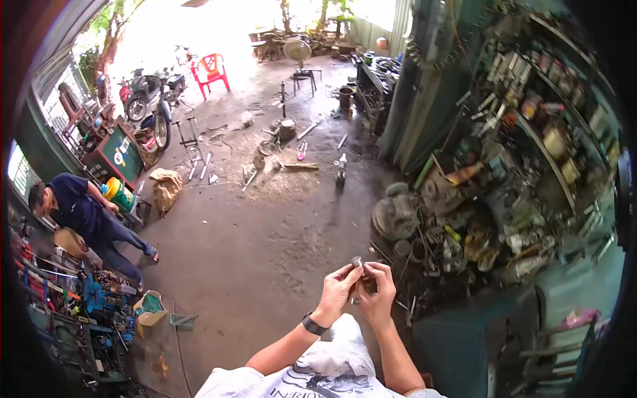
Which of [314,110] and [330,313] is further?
[314,110]

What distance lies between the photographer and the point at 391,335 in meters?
0.340

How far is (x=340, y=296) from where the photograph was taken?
362 millimetres

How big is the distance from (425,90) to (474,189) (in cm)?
76.8

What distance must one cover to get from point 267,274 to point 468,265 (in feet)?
4.851

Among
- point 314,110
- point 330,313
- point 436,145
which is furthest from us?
point 314,110

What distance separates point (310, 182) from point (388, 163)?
0.772 metres

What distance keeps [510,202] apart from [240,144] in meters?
2.530

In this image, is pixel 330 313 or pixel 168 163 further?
pixel 168 163

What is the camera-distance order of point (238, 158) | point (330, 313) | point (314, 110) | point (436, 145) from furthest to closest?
point (314, 110) → point (238, 158) → point (436, 145) → point (330, 313)

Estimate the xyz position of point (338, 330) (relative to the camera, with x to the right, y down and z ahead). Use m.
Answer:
(0.079, 0.573, 0.763)

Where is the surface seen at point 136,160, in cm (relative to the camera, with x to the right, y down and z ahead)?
(-243.0, -52.6, 182.9)

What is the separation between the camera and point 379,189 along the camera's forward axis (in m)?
1.707

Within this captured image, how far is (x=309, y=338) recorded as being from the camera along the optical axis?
1.103 ft

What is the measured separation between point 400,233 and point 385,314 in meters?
1.101

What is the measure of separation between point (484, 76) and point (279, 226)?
175.6 cm

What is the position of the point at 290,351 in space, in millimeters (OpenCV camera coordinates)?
(-62, 310, 331)

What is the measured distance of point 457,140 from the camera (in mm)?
1170

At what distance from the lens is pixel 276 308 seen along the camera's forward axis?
48.78 inches

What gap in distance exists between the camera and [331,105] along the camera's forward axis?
2.322 metres

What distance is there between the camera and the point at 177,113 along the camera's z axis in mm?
2395

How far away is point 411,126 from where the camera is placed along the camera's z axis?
1.408m
